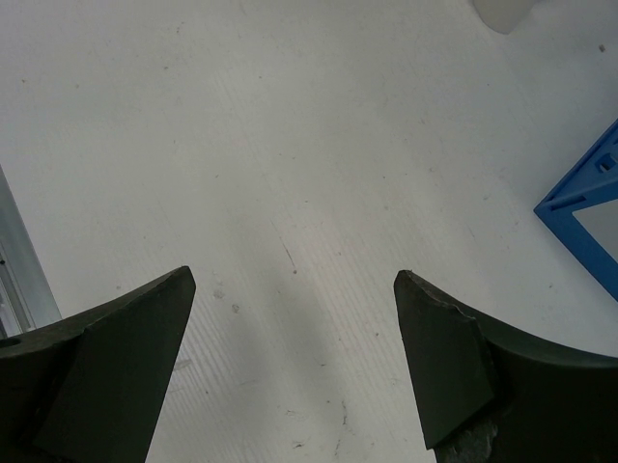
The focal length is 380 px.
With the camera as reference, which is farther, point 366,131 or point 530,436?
point 366,131

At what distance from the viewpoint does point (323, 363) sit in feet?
0.854

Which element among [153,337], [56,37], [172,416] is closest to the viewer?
[153,337]

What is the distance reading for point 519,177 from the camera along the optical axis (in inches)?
11.74

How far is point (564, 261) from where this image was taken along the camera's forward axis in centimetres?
28.9

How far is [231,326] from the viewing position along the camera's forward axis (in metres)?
0.259

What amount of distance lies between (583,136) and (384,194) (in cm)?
17.9

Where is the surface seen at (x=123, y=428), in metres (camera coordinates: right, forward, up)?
(-0.048, 0.096, -0.049)

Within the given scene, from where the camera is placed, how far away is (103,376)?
87mm

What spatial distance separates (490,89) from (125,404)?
33.4 cm

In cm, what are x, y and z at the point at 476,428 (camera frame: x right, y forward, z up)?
(3.6, 8.0, -4.1)

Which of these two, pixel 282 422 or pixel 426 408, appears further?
pixel 282 422

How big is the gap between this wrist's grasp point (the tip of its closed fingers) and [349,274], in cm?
12.8

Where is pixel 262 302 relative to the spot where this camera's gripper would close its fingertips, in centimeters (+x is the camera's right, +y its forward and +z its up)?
(-2.7, 11.4, -2.9)

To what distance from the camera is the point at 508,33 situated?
32.0 centimetres

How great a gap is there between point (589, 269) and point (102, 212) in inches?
14.33

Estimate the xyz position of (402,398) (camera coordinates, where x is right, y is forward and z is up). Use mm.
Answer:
(64, 261, -112)

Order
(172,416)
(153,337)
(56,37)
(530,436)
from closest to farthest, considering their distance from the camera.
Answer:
(530,436) < (153,337) < (172,416) < (56,37)

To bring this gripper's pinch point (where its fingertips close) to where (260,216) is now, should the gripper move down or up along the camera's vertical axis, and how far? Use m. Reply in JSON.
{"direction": "up", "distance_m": 0.032}

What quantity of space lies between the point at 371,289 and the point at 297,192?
0.291ft

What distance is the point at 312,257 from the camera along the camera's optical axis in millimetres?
272

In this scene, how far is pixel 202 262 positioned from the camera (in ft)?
0.869

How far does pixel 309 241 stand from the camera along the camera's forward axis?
27.4 cm

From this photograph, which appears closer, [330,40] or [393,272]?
[393,272]

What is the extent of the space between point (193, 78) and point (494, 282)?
0.276m

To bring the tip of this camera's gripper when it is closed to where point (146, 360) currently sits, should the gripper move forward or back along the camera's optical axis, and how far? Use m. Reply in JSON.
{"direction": "back", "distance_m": 0.041}
